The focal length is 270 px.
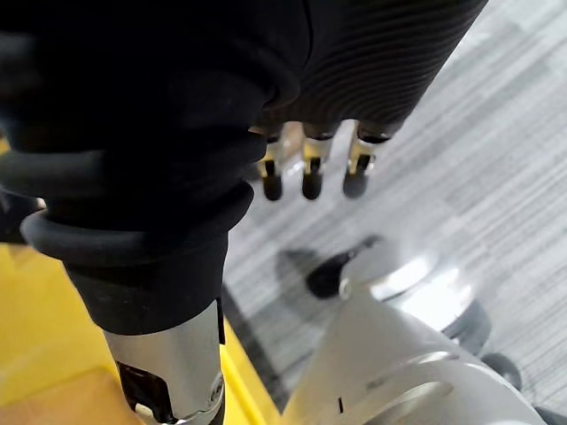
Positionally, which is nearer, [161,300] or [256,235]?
[161,300]

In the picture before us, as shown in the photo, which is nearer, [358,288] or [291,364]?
[358,288]

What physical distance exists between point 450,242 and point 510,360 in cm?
24.5

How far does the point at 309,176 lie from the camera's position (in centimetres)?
18.4

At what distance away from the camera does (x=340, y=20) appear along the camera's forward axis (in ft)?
0.20

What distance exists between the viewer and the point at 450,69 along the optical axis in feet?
1.80

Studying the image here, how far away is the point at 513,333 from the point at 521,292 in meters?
0.08

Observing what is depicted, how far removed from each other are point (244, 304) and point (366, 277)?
0.42 m

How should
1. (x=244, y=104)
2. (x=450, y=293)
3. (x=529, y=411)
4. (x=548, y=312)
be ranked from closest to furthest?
1. (x=244, y=104)
2. (x=529, y=411)
3. (x=450, y=293)
4. (x=548, y=312)

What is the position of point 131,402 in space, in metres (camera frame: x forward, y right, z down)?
(0.080, -0.043, 0.054)

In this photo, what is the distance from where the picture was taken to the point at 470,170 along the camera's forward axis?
1.740ft

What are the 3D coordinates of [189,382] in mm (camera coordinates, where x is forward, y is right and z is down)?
(82, -27, 48)

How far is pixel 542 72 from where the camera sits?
1.700ft

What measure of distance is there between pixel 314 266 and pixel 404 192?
238 mm

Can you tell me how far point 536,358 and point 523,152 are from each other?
39.1 cm

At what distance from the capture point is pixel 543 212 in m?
0.50

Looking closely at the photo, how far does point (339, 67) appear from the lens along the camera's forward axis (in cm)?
7.5

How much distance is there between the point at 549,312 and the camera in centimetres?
49.3

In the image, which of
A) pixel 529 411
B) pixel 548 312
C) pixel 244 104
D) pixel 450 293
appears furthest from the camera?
pixel 548 312

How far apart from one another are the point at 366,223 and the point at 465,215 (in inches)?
7.38

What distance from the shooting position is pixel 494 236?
1.694 ft

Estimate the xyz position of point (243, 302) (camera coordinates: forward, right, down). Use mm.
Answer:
(599, -74, 176)

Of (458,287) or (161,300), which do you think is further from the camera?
(458,287)
